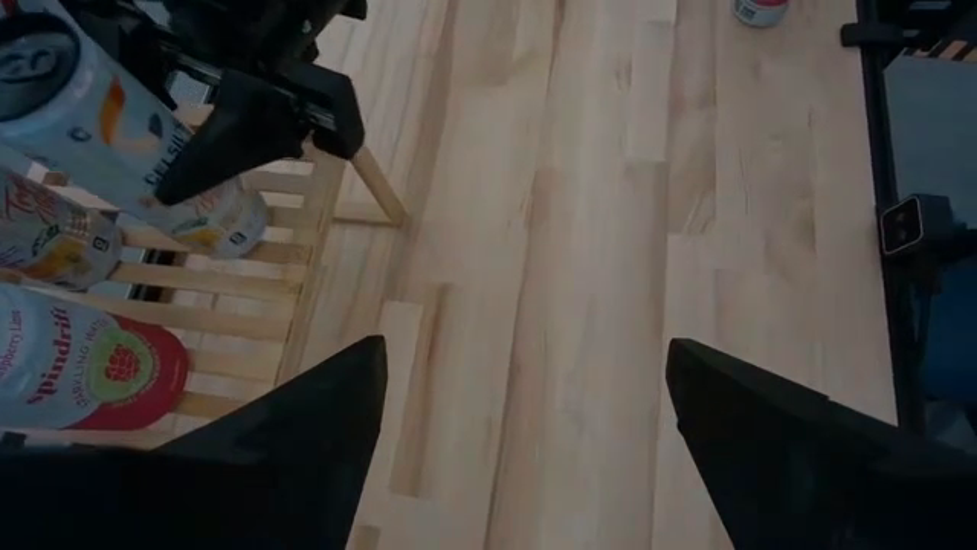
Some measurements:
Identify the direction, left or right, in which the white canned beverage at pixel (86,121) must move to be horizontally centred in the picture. right
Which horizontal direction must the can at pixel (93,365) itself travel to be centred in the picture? right
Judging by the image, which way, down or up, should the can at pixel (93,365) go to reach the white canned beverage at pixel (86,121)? up
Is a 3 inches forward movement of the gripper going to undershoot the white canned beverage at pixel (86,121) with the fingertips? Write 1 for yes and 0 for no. 1
